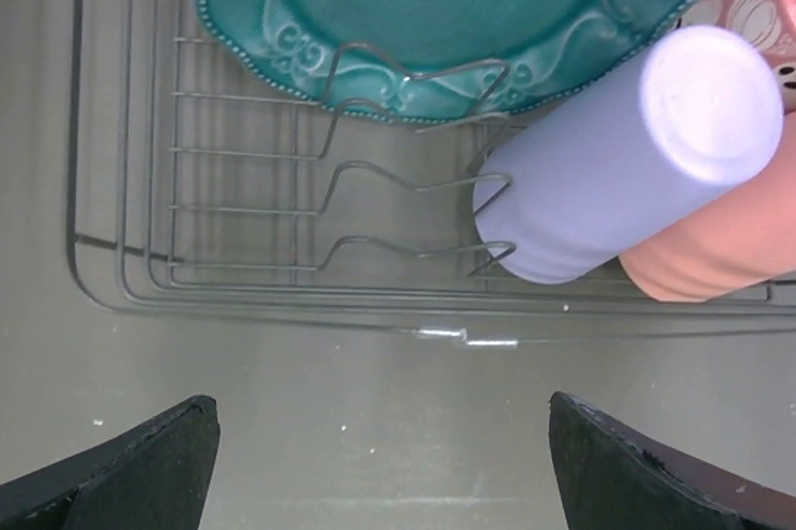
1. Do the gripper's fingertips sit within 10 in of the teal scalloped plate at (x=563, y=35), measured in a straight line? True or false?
true
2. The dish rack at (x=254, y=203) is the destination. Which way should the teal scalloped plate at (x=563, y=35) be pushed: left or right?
left
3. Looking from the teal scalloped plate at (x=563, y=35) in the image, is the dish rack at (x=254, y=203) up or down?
down
